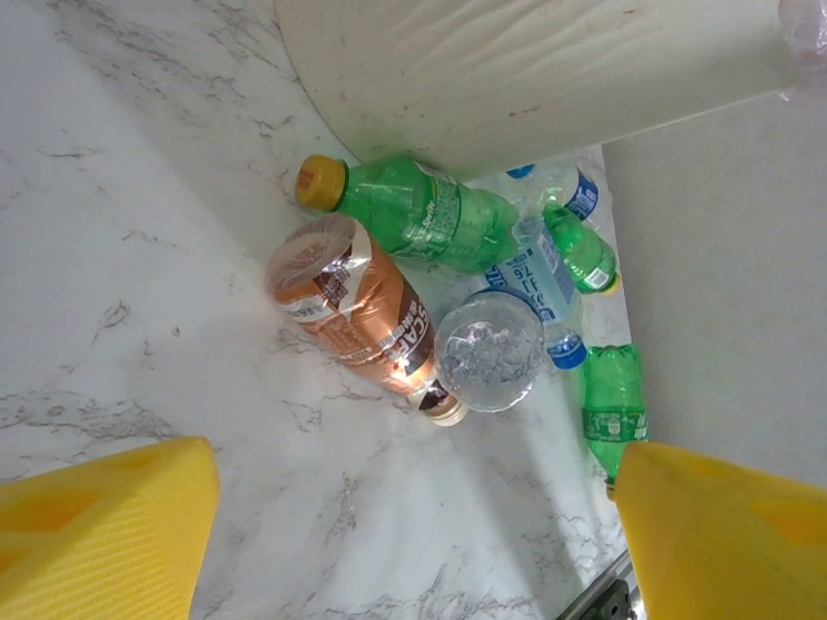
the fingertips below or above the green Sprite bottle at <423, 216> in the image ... below
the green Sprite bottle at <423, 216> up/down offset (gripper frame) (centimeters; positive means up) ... -3
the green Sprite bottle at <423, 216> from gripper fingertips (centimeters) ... 22
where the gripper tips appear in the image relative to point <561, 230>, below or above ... below
